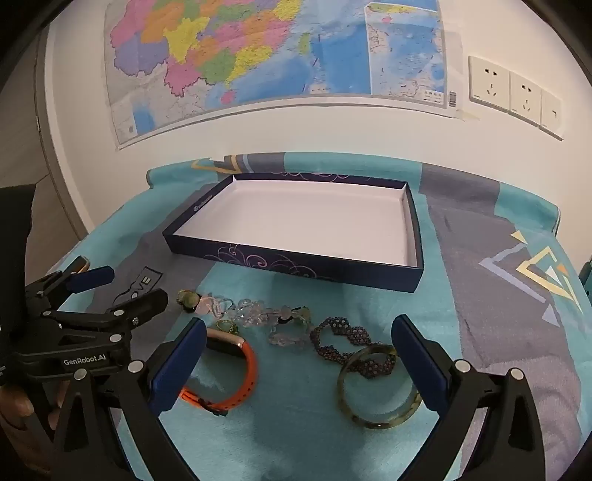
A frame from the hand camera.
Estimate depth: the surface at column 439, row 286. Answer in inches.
Approx. 7 in.
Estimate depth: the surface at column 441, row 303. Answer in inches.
Approx. 7 in.
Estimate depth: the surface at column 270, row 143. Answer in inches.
Approx. 16 in.
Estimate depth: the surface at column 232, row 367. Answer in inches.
Approx. 6 in.
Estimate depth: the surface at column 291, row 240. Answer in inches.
Approx. 10 in.
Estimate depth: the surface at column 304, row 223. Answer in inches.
Approx. 11 in.
